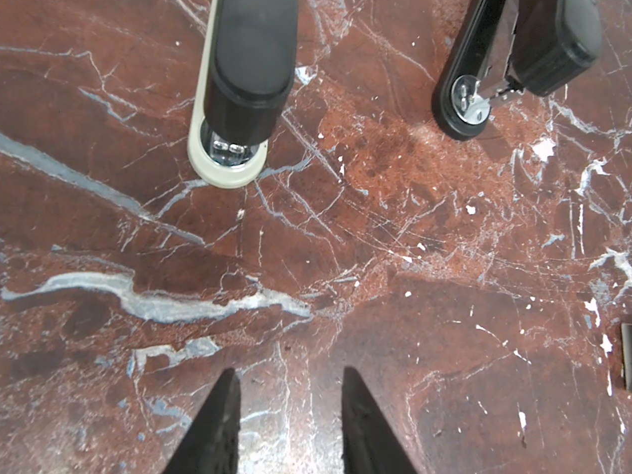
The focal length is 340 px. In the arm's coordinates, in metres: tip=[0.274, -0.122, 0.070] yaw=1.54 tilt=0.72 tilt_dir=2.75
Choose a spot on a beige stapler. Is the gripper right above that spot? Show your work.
Beige stapler: at (252, 27)
Where the gripper would land: (244, 344)
Error right in the picture ≈ -0.013 m (as if seen from straight overhead; perspective puts the point's pixel right of the landing spot)
Error up in the picture ≈ 0.101 m
Picture right, in the arm's axes = (cos(yaw), sin(yaw)) = (cos(1.54), sin(1.54)) = (0.031, 1.000)
Picture up, in the arm's axes = (-sin(yaw), cos(yaw)) = (-1.000, 0.031)
Move = error right · picture right + error up · picture up = -0.013 · (0.031, 1.000) + 0.101 · (-1.000, 0.031) = (-0.101, -0.010) m
Target = tip + move = (0.274, -0.122) + (-0.101, -0.010) = (0.173, -0.132) m
Distance to move = √((-0.101)² + (-0.010)²) = 0.101 m
Lined up (within 0.02 m)? 0.101 ≥ 0.02, so no
